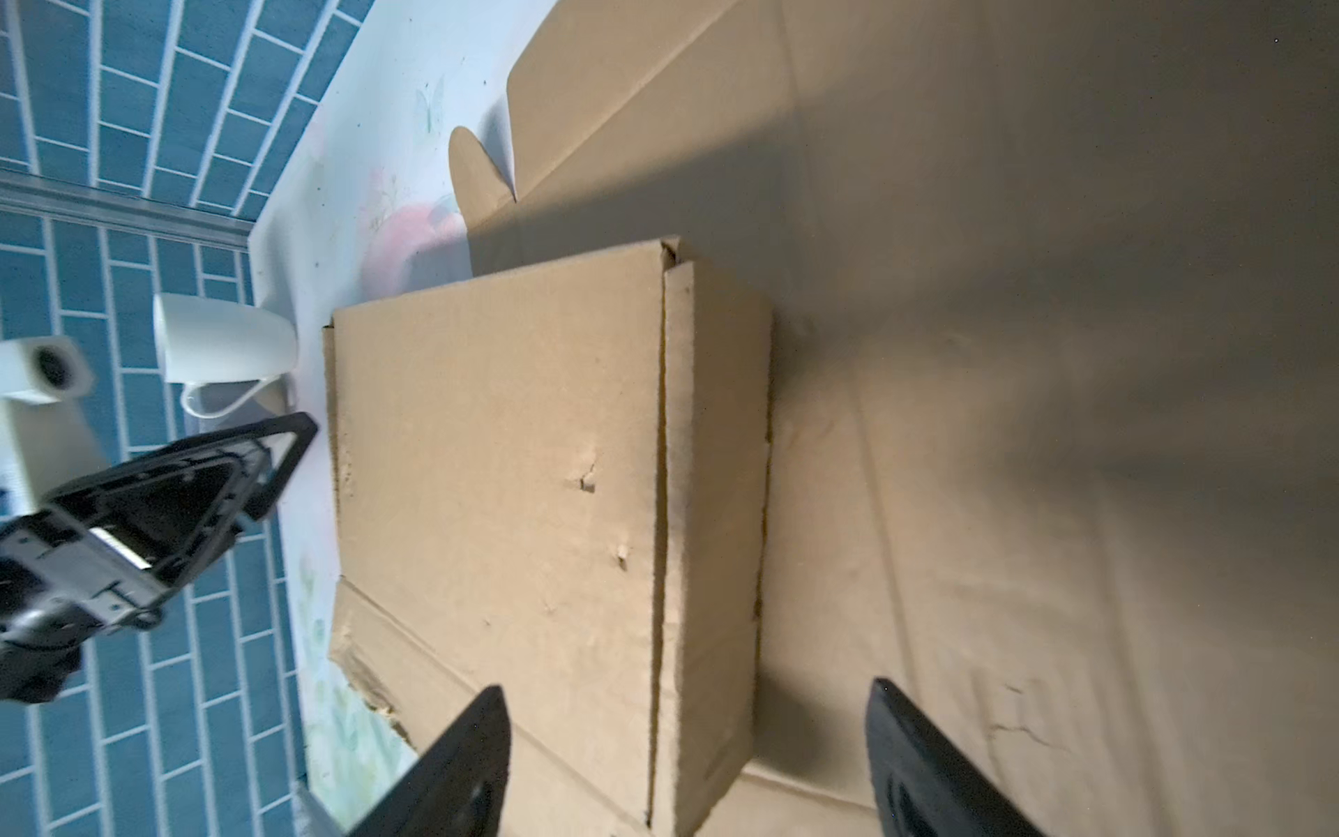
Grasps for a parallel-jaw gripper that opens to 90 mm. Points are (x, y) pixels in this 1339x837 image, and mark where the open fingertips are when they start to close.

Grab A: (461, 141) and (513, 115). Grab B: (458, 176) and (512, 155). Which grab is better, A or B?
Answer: B

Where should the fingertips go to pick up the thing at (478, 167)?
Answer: [[448, 200], [519, 156]]

